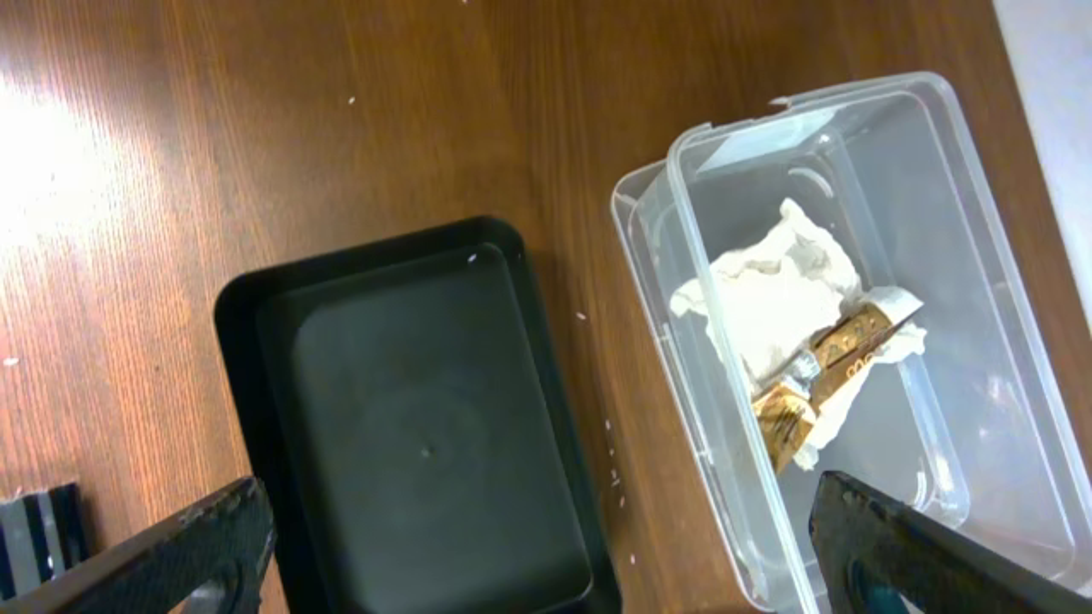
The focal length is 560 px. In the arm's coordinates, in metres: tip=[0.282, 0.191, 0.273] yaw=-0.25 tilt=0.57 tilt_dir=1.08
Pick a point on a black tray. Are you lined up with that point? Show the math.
Black tray: at (406, 423)
Going straight down, the gripper lands at: (483, 398)
Error right in the picture ~ -0.049 m
Error up in the picture ~ -0.017 m
Picture right, in the arm's axes = (cos(yaw), sin(yaw)) = (cos(-0.25), sin(-0.25)) = (0.969, -0.247)
Picture up, in the arm's axes = (-sin(yaw), cos(yaw)) = (0.247, 0.969)
Move = error right * picture right + error up * picture up = -0.049 * (0.969, -0.247) + (-0.017) * (0.247, 0.969) = (-0.052, -0.004) m
New position = tip + move = (0.282, 0.191) + (-0.052, -0.004) = (0.230, 0.187) m
Length of the move = sqrt((-0.052)**2 + (-0.004)**2) = 0.052 m
Lined up (within 0.02 m)? 0.052 >= 0.02, so no
